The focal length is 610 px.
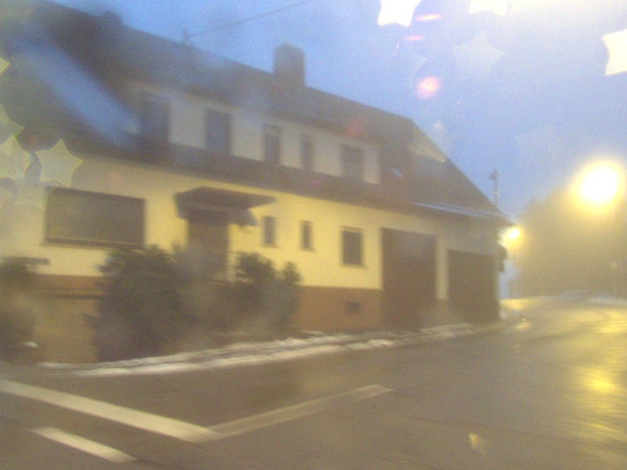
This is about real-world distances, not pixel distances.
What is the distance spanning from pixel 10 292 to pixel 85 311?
2.60m

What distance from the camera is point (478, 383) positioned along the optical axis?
9.70 m

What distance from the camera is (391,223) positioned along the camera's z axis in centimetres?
2318

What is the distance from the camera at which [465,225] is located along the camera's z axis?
26.5 meters

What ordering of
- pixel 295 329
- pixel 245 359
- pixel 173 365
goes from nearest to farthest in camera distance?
pixel 173 365 → pixel 245 359 → pixel 295 329

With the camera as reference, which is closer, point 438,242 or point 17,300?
point 17,300

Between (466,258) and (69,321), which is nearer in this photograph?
(69,321)

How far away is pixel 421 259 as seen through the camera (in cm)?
2456

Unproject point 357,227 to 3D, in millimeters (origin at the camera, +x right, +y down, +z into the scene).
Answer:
(1478, -227, 21755)

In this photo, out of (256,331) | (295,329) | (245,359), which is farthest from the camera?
(295,329)

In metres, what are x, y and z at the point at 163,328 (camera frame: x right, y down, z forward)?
(-3.49, 2.10, 13.66)

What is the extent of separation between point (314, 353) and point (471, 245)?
46.4 feet

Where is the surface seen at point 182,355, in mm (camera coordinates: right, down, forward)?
(-2951, 2658, 13315)

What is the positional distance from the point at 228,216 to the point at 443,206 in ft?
34.1

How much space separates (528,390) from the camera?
9198mm

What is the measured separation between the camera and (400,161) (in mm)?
24247

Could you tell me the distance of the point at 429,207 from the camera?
79.7ft

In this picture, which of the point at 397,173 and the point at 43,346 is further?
the point at 397,173

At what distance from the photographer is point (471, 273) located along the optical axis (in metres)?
26.7

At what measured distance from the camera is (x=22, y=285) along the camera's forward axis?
12.3 metres

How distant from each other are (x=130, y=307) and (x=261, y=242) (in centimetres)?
539

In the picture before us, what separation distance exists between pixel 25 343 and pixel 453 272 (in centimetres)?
1827

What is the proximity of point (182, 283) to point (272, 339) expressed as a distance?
10.4 feet
